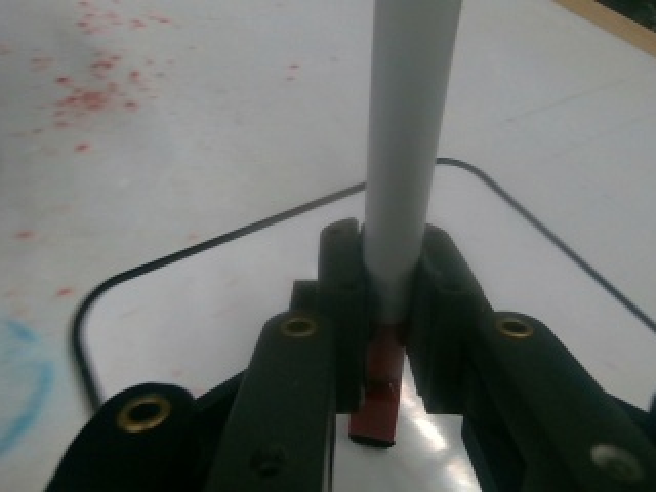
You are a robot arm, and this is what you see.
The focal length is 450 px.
closer: the surface at 146,210 or the barrel located at 406,134: the barrel located at 406,134
sensor-to-surface at 441,273 distance: 3.2 in
farther object (the surface at 253,78 | the surface at 447,265): the surface at 253,78
distance the surface at 214,285 to the barrel located at 406,134: 3.5 in
camera range to the surface at 214,285: 5.5 in
camera depth of the surface at 37,181: 6.5 in
the surface at 419,308 depth: 3.3 in
dist the surface at 146,210 to the surface at 441,273: 4.6 in
